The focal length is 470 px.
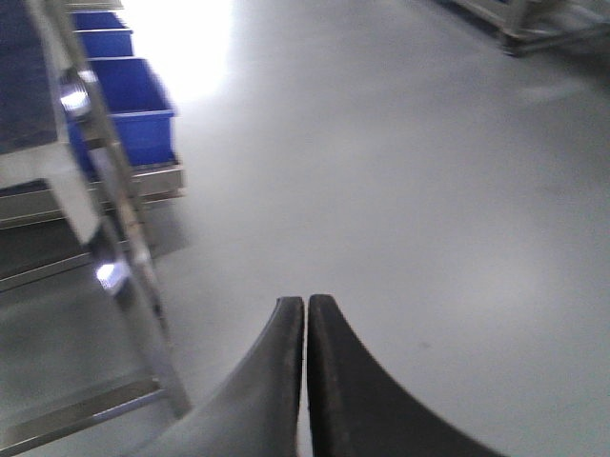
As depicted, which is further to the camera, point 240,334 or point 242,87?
point 242,87

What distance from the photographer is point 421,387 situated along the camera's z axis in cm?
113.8

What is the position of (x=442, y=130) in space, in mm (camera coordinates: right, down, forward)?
(548, -326, 1867)

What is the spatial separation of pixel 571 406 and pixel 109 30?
165.8 cm

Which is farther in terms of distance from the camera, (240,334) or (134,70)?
(134,70)

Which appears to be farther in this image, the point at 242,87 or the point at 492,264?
the point at 242,87

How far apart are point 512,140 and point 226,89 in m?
1.193

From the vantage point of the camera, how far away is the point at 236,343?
47.78 inches

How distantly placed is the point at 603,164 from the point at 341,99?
3.360ft

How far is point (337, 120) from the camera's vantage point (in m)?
1.905

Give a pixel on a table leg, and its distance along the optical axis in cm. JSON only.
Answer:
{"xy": [144, 314], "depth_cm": 75.1}

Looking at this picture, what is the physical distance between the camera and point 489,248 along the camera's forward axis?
4.753 feet

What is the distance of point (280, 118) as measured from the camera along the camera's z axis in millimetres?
1903

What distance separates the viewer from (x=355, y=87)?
6.819 ft

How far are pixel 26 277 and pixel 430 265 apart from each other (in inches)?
45.57

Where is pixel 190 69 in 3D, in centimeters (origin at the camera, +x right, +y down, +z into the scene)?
(-51.9, -65.5, 215.8)

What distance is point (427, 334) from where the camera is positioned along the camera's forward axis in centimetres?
123.7

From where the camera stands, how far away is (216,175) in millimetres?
1659
